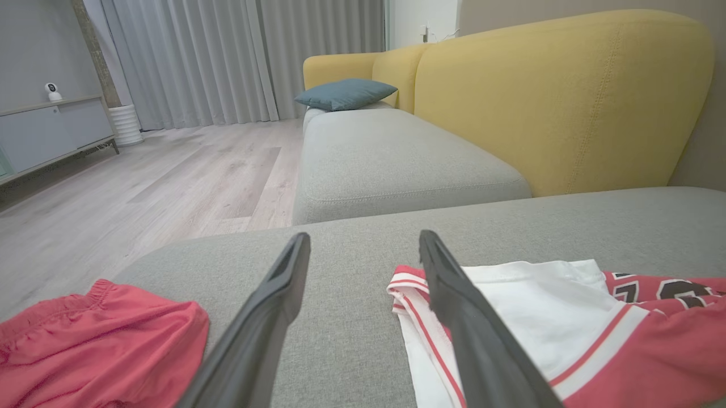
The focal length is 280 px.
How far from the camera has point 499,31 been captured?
2.815ft

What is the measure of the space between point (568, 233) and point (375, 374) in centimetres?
30.7

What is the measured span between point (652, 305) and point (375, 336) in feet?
0.728

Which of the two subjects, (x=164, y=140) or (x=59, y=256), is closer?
(x=59, y=256)

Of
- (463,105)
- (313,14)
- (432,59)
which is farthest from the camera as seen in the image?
(313,14)

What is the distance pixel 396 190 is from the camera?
1.994 ft

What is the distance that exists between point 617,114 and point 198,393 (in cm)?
75.2

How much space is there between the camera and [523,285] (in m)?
0.226

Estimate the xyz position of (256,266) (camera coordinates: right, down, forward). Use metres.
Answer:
(-0.130, 0.061, 0.336)

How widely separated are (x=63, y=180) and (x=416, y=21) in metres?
2.900

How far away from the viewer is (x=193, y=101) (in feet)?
10.838

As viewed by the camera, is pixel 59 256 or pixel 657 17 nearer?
pixel 657 17

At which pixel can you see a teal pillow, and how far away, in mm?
[346,93], 1591 mm

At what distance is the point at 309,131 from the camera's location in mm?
1168

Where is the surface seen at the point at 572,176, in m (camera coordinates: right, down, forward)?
(0.467, -0.089, 0.606)

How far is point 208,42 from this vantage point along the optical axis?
3039 millimetres

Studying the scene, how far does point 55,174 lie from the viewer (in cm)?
198.0

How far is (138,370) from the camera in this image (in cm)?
18.7
